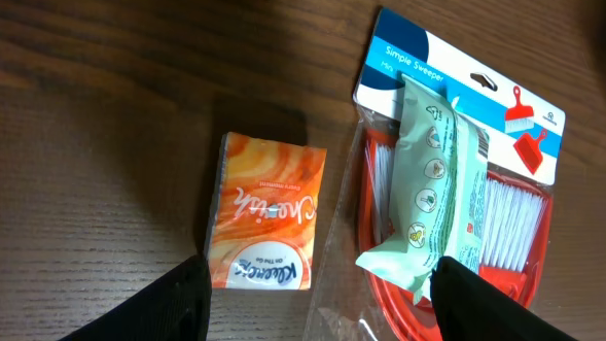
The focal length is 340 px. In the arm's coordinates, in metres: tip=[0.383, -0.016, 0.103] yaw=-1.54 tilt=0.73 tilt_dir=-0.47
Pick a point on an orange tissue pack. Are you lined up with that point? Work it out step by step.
Orange tissue pack: at (265, 212)
Spot straight below the gripper: (260, 249)
Offset right in the image ≈ 0.002 m
Offset up in the image ≈ 0.017 m
Image right, in the arm's axes = (cos(yaw), sin(yaw)) = (cos(-1.54), sin(-1.54)) = (0.031, -1.000)
Image up, in the arm's axes = (-sin(yaw), cos(yaw)) = (1.000, 0.031)
Move = offset right · image right + offset up · image up = 0.002 · (0.031, -1.000) + 0.017 · (1.000, 0.031) = (0.017, -0.001) m
Target = tip + move = (0.383, -0.016) + (0.017, -0.001) = (0.400, -0.017) m
Length of the move = √(0.017² + (-0.001)²) = 0.017 m
Lined up (within 0.02 m)? 0.017 < 0.02, so yes
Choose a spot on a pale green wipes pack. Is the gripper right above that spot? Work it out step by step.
Pale green wipes pack: at (432, 176)
Spot straight below the gripper: (260, 249)
Offset right in the image ≈ 0.090 m
Offset up in the image ≈ 0.037 m
Image right, in the arm's axes = (cos(yaw), sin(yaw)) = (cos(-1.54), sin(-1.54)) = (0.031, -1.000)
Image up, in the arm's axes = (-sin(yaw), cos(yaw)) = (1.000, 0.031)
Move = offset right · image right + offset up · image up = 0.090 · (0.031, -1.000) + 0.037 · (1.000, 0.031) = (0.040, -0.089) m
Target = tip + move = (0.383, -0.016) + (0.040, -0.089) = (0.423, -0.105) m
Length of the move = √(0.040² + (-0.089)²) = 0.098 m
Lined up (within 0.02 m)? 0.098 ≥ 0.02, so no
